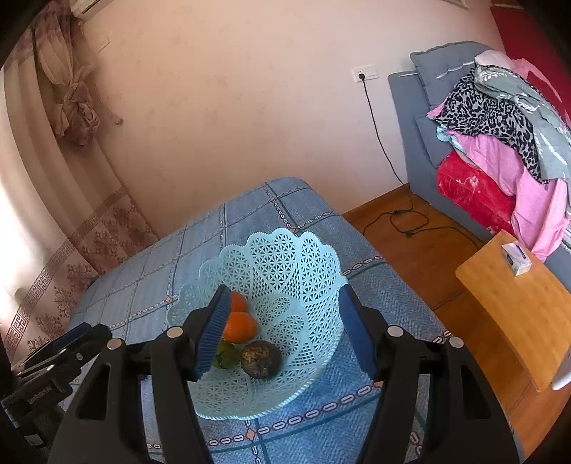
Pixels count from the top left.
Could you estimate how far the spot at (x=176, y=164) is from the camera (cm)? Leave out the unit. 104
What depth does the camera see the grey sofa located at (x=421, y=143) at (cm)? Leave out the unit. 107
am i right that the basket located at (x=307, y=271) is further from camera than the dark brown fruit located at (x=259, y=359) yes
How far is the spot at (x=229, y=266) from me, looking through this camera (cm)? Leave out the unit. 29
Is it the spot at (x=233, y=319) or the spot at (x=346, y=363) that's closer to the camera? spot at (x=346, y=363)
Give me the direct distance from the grey sofa located at (x=421, y=143) to the dark brown fruit located at (x=259, y=359). Measure in cm. Leave out the unit. 141
From where this photo was taken, how far away is the spot at (x=205, y=67) (cm)? Leave out the unit. 82
